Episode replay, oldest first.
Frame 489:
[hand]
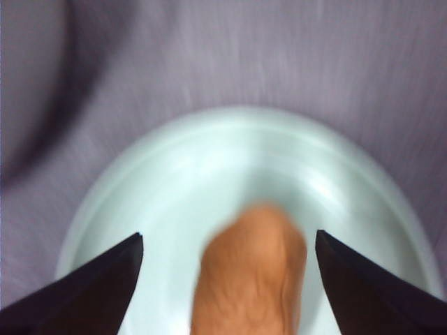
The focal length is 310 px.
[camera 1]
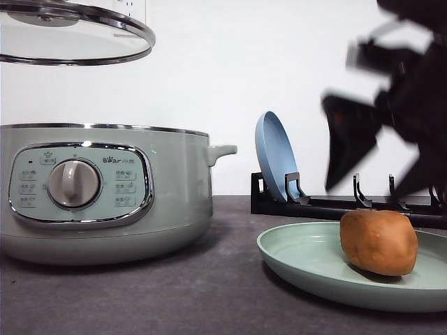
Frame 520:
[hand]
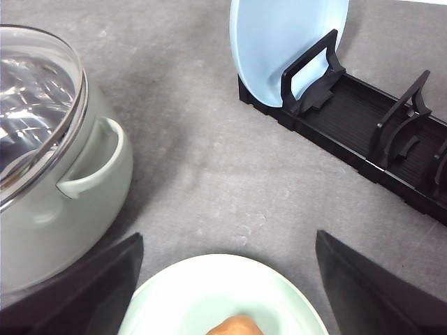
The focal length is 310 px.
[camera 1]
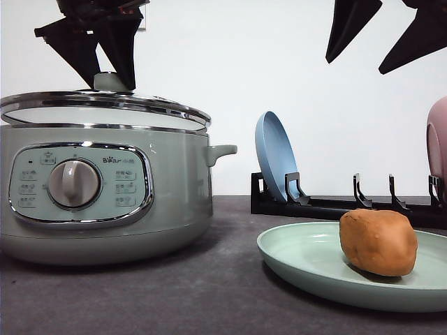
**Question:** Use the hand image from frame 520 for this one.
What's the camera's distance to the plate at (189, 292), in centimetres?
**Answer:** Approx. 30.4 cm

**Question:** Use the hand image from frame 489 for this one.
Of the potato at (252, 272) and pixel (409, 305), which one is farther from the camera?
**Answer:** The potato at (252, 272)

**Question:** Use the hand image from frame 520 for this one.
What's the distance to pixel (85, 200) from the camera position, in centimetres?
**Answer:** Approx. 27.8 cm

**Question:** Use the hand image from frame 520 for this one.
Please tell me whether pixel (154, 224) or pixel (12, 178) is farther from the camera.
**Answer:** Pixel (154, 224)

